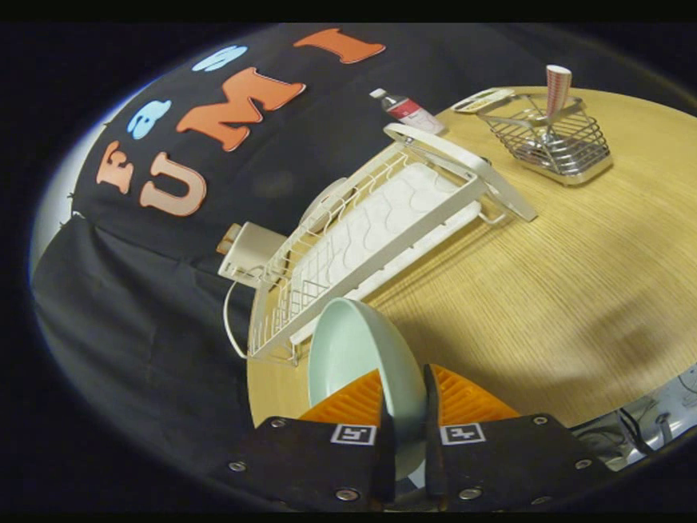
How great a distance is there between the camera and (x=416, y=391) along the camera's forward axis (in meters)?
0.100

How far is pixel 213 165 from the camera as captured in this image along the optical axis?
72.9 cm

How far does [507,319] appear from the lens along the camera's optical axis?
0.177m

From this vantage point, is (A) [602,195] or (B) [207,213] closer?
(A) [602,195]

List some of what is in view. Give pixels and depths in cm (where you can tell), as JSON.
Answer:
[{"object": "small bottle", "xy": [406, 109], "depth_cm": 43.5}, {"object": "white plug box", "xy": [248, 252], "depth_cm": 63.2}, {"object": "wire basket", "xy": [554, 143]}, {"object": "dish rack", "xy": [370, 244]}, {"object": "patterned cup", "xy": [558, 89]}, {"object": "plate", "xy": [360, 356]}]

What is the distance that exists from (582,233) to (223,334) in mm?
1165

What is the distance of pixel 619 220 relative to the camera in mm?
128

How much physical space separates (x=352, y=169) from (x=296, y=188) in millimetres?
190

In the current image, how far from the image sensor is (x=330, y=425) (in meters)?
0.074

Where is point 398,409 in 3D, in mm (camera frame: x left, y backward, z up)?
(-18, -91, -70)

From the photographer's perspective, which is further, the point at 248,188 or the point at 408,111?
the point at 248,188

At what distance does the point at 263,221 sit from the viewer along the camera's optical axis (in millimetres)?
909

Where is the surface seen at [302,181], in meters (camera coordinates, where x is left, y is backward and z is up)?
(0.156, -0.802, 0.294)

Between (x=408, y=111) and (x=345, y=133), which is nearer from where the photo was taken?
(x=408, y=111)

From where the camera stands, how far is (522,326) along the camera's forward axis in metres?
0.164

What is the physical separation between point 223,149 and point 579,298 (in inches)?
36.01

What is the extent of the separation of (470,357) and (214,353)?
1.040 m

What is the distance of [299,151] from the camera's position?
2.379 feet
